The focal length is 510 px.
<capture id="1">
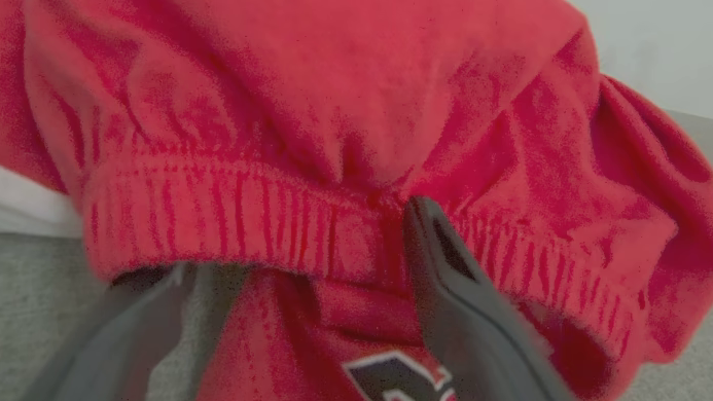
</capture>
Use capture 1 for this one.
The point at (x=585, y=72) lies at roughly 13.8 centimetres from the camera.
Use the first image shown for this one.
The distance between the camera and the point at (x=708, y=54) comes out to 78.4 centimetres.
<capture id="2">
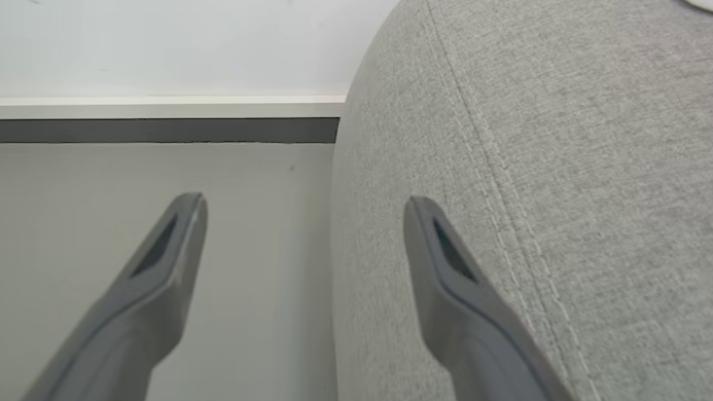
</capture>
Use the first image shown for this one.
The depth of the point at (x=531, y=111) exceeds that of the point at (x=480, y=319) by 5.5 centimetres.
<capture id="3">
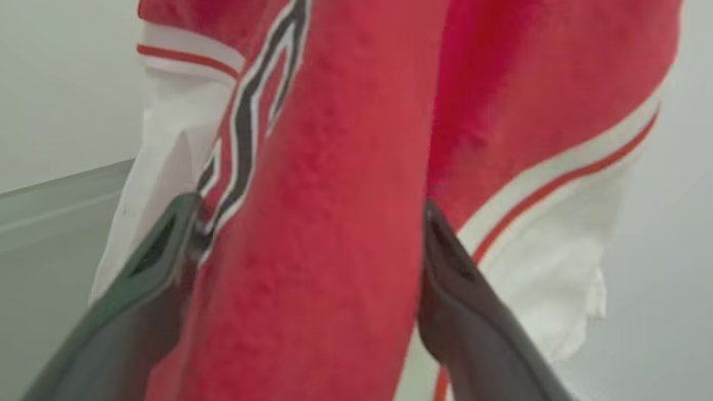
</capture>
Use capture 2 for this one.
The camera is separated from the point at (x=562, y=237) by 14.2 centimetres.
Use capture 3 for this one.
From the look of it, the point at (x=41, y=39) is 61.1 centimetres from the camera.
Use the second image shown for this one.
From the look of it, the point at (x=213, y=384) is 43.7 centimetres from the camera.
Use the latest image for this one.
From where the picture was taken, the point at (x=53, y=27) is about 61.6 centimetres away.
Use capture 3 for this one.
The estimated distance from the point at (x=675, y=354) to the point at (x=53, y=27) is 88.2 centimetres.
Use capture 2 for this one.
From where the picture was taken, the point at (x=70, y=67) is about 55.2 centimetres away.
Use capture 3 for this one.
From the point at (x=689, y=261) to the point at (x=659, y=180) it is 9.8 centimetres.
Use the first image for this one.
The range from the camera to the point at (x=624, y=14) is 65.0 centimetres.
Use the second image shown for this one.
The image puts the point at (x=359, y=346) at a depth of 20.7 centimetres.
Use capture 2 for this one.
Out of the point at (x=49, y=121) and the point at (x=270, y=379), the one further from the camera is the point at (x=49, y=121).
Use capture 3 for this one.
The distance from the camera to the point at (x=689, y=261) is 59.2 centimetres.
